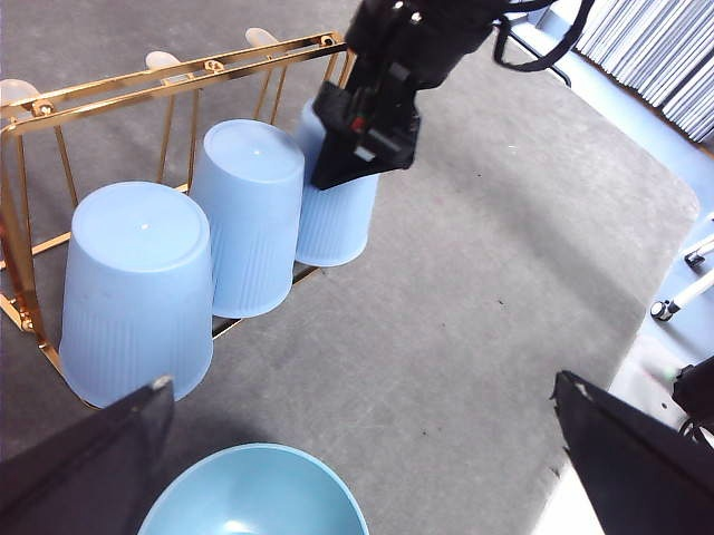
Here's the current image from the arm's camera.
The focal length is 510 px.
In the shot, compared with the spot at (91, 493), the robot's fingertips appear higher.
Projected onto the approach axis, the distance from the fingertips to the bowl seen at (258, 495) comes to 13 cm.
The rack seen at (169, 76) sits 21 cm from the gripper's fingertips.
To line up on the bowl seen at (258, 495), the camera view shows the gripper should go down.
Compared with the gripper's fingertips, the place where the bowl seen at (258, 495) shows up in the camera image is lower.
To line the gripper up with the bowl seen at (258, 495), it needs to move 6 cm left.
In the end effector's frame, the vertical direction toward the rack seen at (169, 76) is up.
